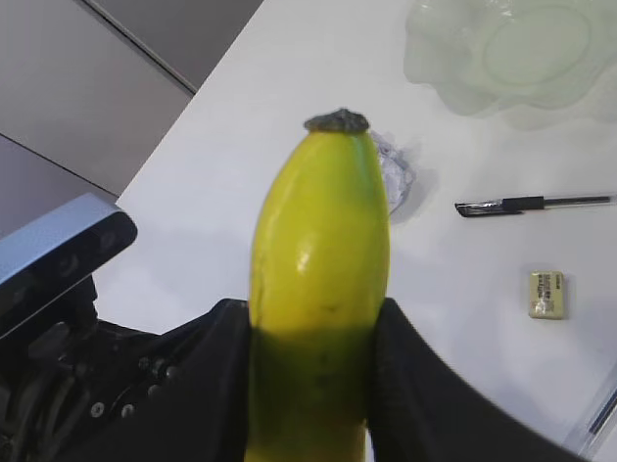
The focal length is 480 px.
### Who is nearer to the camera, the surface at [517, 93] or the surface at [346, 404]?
the surface at [346, 404]

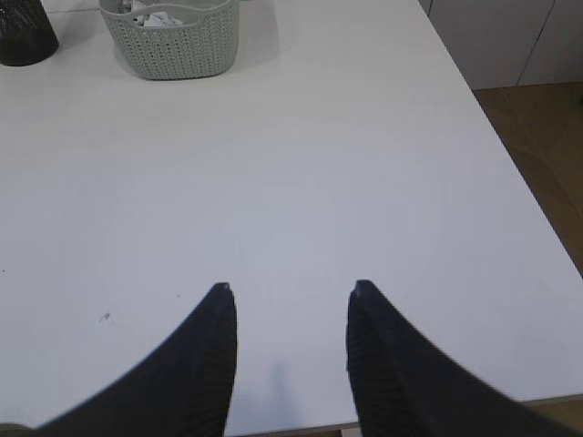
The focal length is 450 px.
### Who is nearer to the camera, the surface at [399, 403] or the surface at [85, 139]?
the surface at [399, 403]

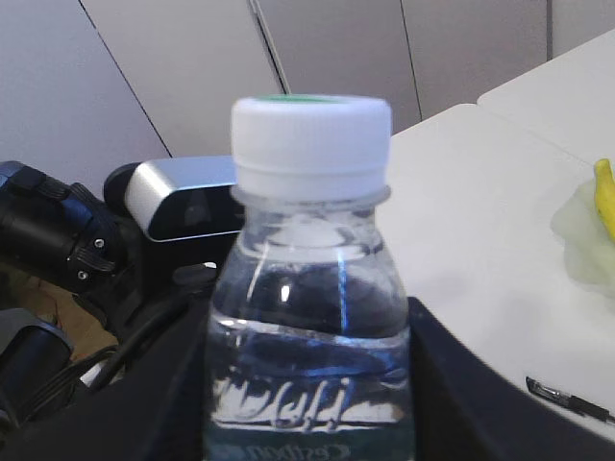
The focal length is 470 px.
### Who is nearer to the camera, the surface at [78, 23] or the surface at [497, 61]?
the surface at [78, 23]

